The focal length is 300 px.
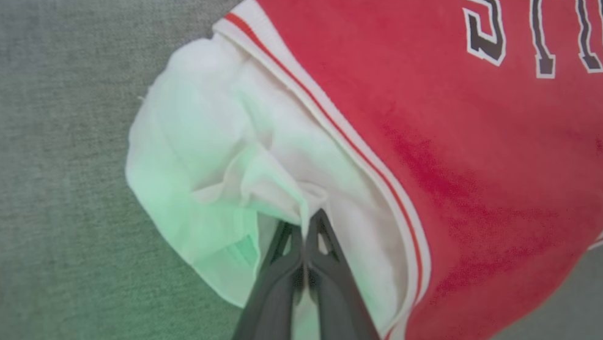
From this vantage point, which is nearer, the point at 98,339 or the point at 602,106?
the point at 98,339

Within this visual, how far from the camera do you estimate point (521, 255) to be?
0.152 m

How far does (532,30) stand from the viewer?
15.4 centimetres

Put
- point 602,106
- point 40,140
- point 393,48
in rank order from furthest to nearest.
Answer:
point 602,106 → point 393,48 → point 40,140

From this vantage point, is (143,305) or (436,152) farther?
(436,152)

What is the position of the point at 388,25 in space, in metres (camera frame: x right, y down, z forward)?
(0.038, -0.064, 0.130)

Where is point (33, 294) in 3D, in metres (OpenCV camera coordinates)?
(-0.089, 0.041, 0.099)

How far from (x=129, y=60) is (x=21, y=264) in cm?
7.7

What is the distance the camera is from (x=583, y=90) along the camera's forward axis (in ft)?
0.543

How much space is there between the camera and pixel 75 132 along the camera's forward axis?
100 mm

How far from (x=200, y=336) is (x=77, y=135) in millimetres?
84

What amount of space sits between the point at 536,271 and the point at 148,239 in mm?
189

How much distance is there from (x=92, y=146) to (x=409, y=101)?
4.97 inches

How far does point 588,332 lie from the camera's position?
17.6 centimetres

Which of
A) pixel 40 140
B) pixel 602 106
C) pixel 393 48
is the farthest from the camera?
pixel 602 106

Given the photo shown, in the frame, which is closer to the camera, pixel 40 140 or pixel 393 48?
pixel 40 140

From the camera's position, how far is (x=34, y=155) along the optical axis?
0.319 feet

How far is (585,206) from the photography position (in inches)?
6.27

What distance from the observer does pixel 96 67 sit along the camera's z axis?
0.330 ft

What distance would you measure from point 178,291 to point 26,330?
50 mm

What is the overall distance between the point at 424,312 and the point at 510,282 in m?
0.053

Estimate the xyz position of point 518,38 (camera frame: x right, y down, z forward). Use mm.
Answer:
(114, -69, 151)

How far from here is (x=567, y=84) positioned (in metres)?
0.162
